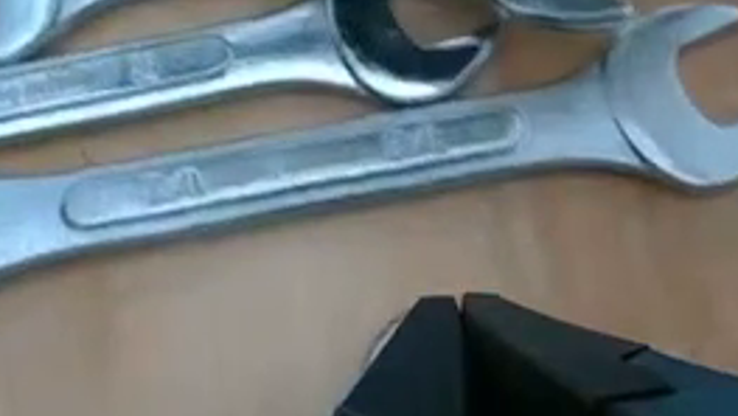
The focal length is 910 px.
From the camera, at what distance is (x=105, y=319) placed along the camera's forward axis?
4.61 inches

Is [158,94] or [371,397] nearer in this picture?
[371,397]

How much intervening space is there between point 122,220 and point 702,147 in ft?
0.25

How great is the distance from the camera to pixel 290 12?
128mm

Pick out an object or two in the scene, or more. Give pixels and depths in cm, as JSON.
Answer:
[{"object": "wrenches", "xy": [242, 80], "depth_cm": 12.5}]

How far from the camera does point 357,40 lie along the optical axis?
0.12 metres

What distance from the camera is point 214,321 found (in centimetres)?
11.6

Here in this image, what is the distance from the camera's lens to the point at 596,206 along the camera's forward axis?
0.387ft

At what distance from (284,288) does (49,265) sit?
31 mm

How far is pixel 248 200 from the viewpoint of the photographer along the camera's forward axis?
119mm

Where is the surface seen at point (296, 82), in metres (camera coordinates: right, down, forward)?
(-0.010, -0.017, 0.125)

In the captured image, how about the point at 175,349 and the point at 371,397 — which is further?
the point at 175,349

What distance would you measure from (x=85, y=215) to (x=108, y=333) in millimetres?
16

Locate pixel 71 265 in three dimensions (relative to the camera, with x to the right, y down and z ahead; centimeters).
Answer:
(-3.9, 0.7, 12.0)

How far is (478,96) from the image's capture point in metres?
0.12

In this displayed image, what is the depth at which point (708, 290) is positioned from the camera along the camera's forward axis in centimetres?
11.3
